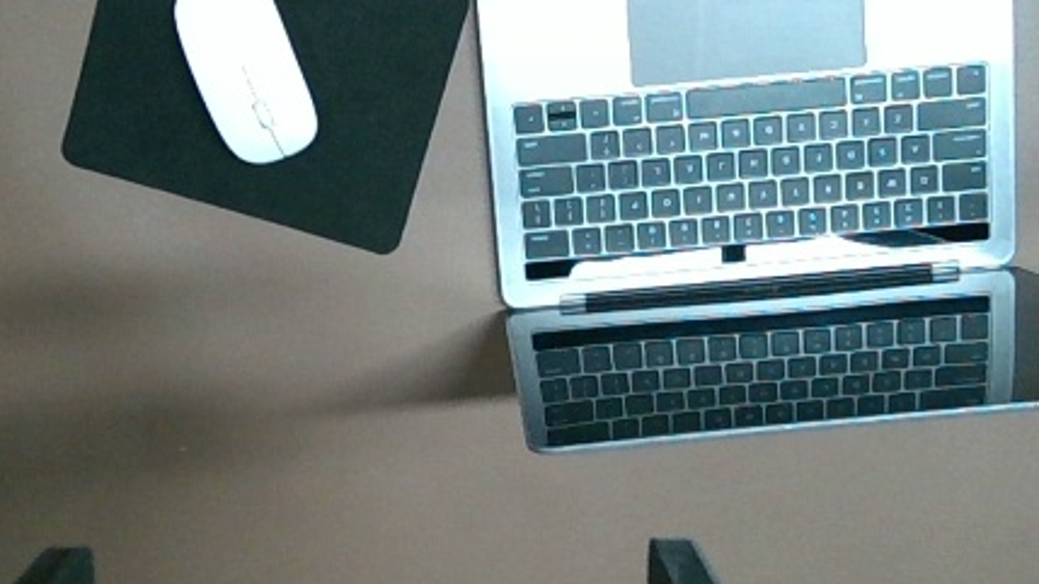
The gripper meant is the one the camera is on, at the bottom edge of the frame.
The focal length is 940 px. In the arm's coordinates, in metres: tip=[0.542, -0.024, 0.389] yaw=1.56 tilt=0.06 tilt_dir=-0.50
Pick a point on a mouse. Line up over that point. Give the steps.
Mouse: at (238, 47)
Spot straight below the gripper: (438, 220)
Gap right in the image ≈ -0.108 m
Gap up in the image ≈ 0.102 m
Image right, in the arm's axes = (cos(yaw), sin(yaw)) = (cos(1.56), sin(1.56)) = (0.011, 1.000)
Image up, in the arm's axes = (-sin(yaw), cos(yaw)) = (-1.000, 0.011)
Move = gap right * image right + gap up * image up = -0.108 * (0.011, 1.000) + 0.102 * (-1.000, 0.011) = (-0.103, -0.107) m
New position = tip + move = (0.542, -0.024) + (-0.103, -0.107) = (0.439, -0.131) m
Distance to move = sqrt((-0.103)^2 + (-0.107)^2) = 0.149 m
Already lined up (within 0.02 m)? 0.149 >= 0.02, so no
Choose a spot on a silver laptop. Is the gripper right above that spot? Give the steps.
Silver laptop: at (764, 107)
Spot straight below the gripper: (438, 220)
Gap right in the image ≈ 0.187 m
Gap up in the image ≈ 0.063 m
Image right, in the arm's axes = (cos(yaw), sin(yaw)) = (cos(1.56), sin(1.56)) = (0.011, 1.000)
Image up, in the arm's axes = (-sin(yaw), cos(yaw)) = (-1.000, 0.011)
Move = gap right * image right + gap up * image up = 0.187 * (0.011, 1.000) + 0.063 * (-1.000, 0.011) = (-0.061, 0.188) m
New position = tip + move = (0.542, -0.024) + (-0.061, 0.188) = (0.481, 0.164) m
Distance to move = sqrt((-0.061)^2 + 0.188^2) = 0.198 m
Lined up (within 0.02 m)? 0.198 >= 0.02, so no
